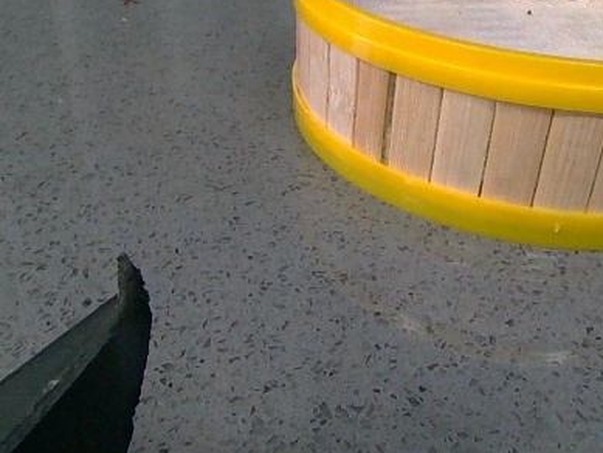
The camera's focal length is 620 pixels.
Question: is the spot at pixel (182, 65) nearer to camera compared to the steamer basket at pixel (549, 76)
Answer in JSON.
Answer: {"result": false}

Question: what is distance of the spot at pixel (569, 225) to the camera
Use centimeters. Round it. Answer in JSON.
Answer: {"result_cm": 20}

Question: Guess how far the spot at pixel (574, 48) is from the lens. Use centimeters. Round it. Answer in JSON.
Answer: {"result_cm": 29}

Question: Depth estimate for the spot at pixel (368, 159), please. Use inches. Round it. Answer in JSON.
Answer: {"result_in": 9}

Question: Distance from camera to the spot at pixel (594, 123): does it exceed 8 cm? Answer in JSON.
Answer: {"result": true}

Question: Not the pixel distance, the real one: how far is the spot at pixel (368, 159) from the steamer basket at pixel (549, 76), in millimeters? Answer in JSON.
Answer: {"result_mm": 75}

